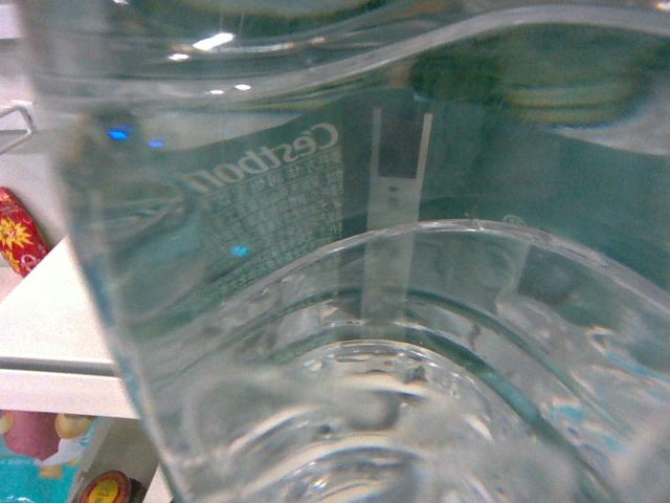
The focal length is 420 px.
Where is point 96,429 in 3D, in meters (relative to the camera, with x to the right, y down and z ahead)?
(-0.264, 0.176, 0.443)

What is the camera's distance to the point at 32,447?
41.9cm

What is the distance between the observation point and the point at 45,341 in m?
0.258

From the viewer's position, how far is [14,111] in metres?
0.493

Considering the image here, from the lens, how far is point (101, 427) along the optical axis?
450 mm

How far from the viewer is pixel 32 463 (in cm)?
41.0

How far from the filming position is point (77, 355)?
0.811ft

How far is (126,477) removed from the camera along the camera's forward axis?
2.099ft

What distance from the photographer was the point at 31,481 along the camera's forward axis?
15.78 inches

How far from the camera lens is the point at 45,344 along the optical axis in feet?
0.841
